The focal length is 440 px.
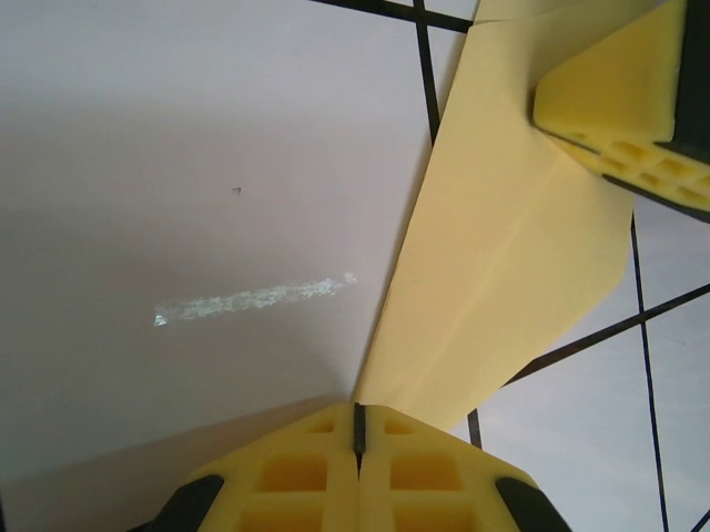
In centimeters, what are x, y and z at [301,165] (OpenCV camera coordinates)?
(-1.1, -2.2, 9.3)

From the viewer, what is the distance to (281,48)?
0.299ft

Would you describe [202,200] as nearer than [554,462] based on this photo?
Yes

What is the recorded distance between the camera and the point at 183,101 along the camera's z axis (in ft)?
0.26

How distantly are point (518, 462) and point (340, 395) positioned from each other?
0.07 m

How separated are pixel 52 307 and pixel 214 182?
34mm

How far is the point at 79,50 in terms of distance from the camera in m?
0.07

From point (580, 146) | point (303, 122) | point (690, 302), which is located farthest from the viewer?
point (690, 302)

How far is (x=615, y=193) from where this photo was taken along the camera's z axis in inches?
6.39

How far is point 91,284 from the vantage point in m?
0.07

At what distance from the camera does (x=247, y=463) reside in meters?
0.07

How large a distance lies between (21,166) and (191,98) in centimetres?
3.0

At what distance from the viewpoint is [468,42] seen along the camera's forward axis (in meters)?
0.12

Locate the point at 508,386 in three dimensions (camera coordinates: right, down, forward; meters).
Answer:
(0.045, 0.034, 0.127)

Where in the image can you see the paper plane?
[499, 255]

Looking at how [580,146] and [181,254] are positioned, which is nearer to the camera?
[181,254]

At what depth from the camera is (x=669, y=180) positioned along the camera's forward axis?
12.6 centimetres
